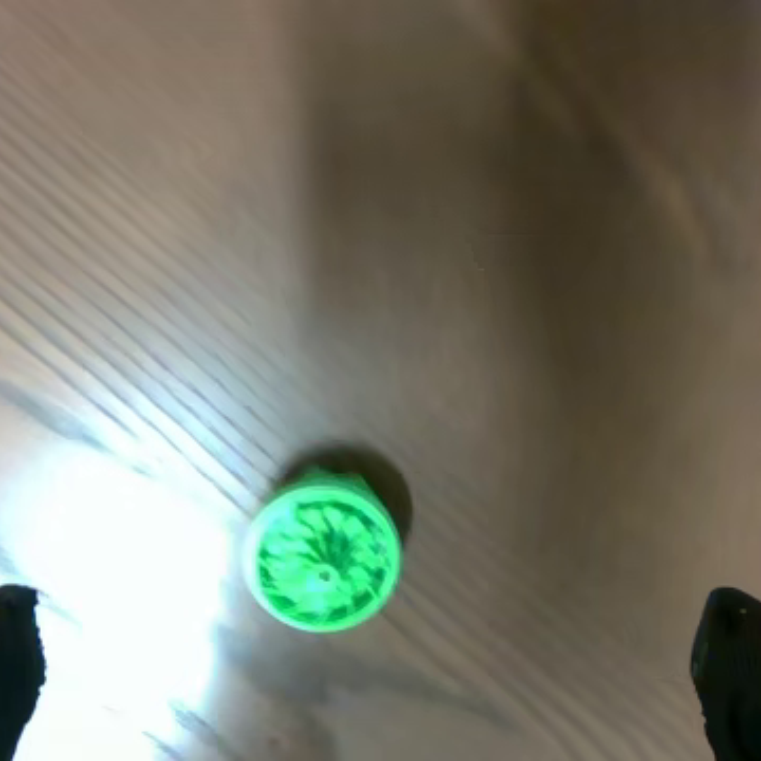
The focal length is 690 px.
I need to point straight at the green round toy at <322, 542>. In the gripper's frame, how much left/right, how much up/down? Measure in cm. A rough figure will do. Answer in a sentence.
To line the gripper up with the green round toy at <322, 542> in its own frame, it should move 1 centimeter to the left and 7 centimeters down.
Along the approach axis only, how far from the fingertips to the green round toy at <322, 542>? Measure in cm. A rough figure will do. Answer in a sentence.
The green round toy at <322, 542> is 11 centimeters ahead.
